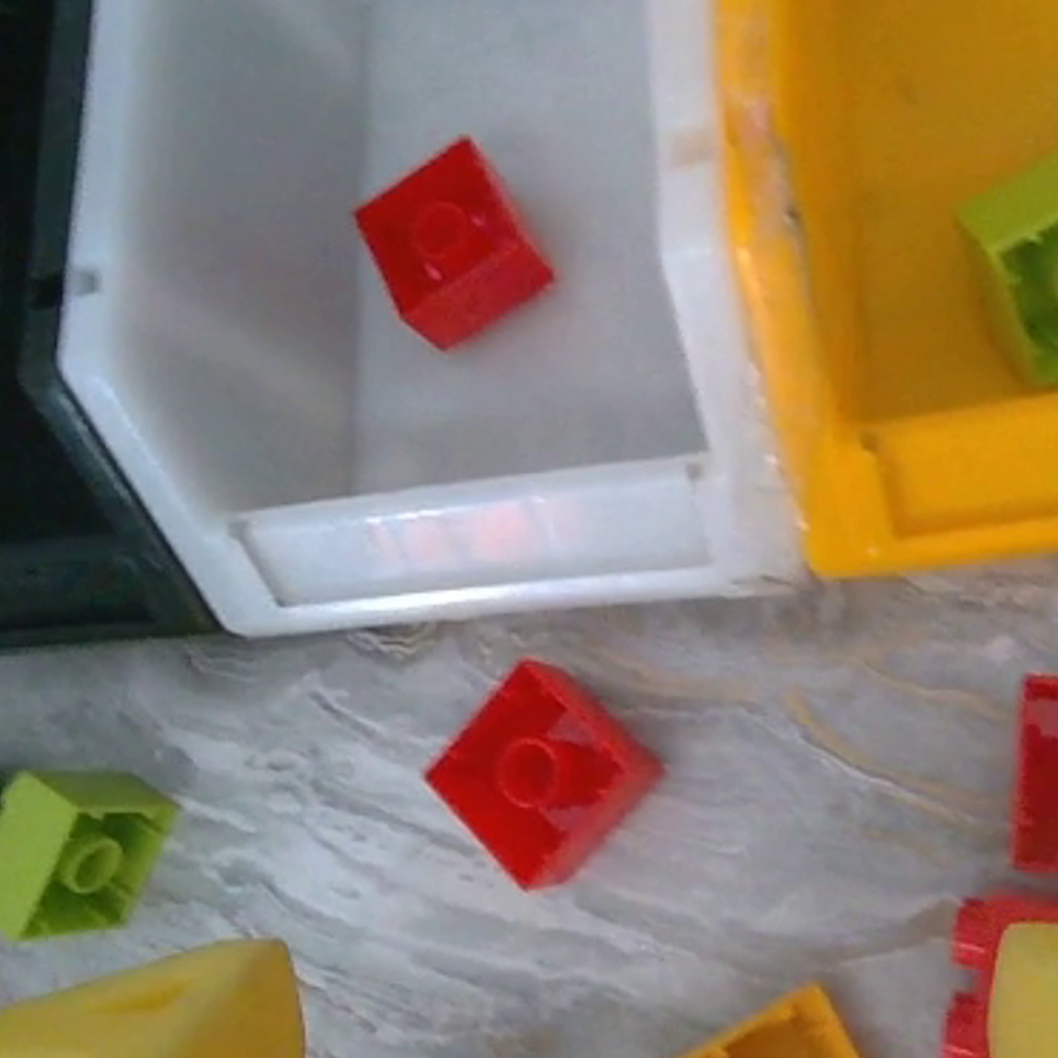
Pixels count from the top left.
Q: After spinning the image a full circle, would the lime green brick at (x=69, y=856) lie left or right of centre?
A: left
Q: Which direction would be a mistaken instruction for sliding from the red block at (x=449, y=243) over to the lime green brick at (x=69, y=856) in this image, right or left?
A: right
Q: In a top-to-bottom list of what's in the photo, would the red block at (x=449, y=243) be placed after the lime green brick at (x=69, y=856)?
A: no
